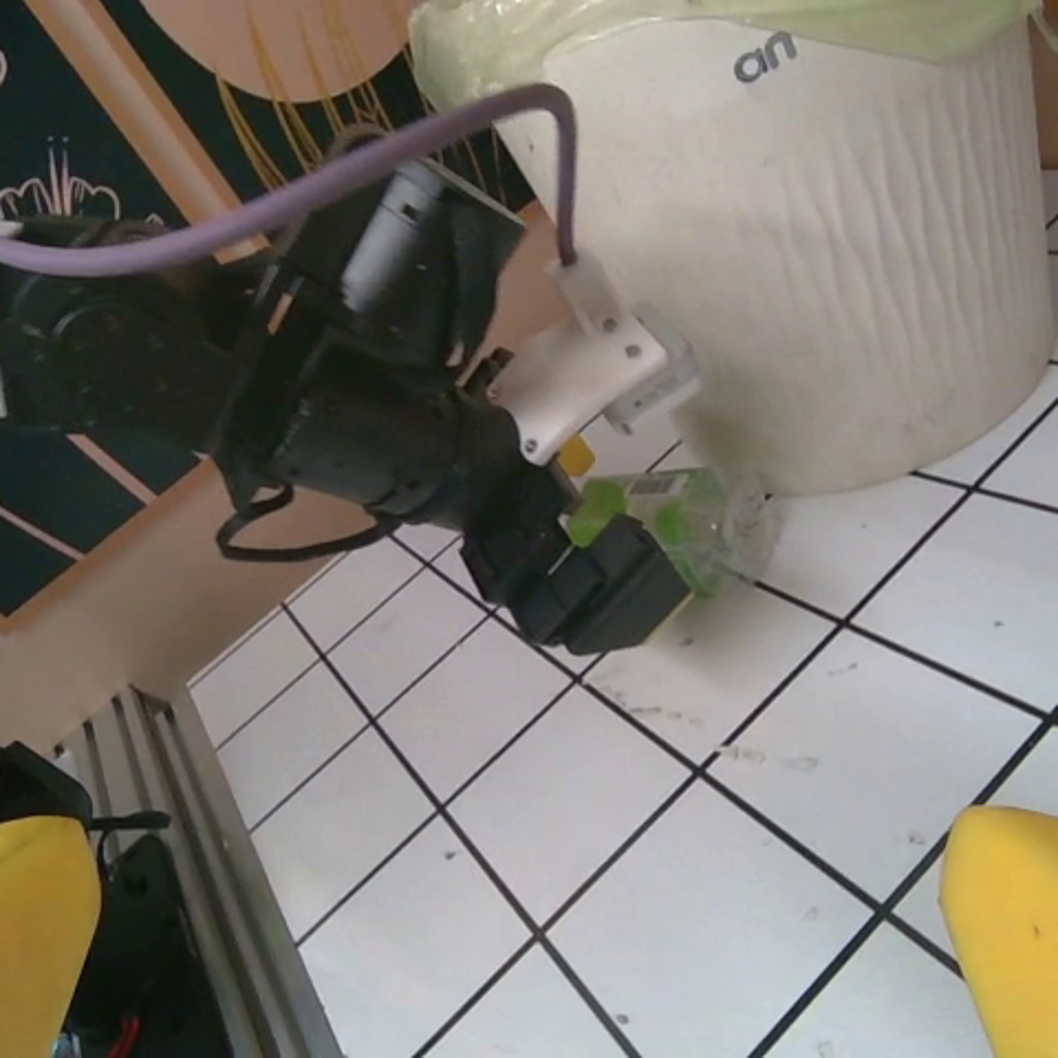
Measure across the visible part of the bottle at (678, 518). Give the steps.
True span ≈ 10.7 cm
Opposite edges: (589, 481), (770, 556)
Span in the image = sqrt((770 - 589)^2 + (556 - 481)^2) = 196 px
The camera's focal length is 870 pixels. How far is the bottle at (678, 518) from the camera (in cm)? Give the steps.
Depth = focal length * true span / span in the image = 870 * 10.7 / 196 = 47.5 cm
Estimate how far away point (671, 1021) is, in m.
0.32
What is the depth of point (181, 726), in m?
0.65
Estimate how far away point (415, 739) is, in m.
0.51
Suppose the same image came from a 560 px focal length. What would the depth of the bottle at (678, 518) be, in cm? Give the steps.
Depth = focal length * true span / span in the image = 560 * 10.7 / 196 = 30.6 cm
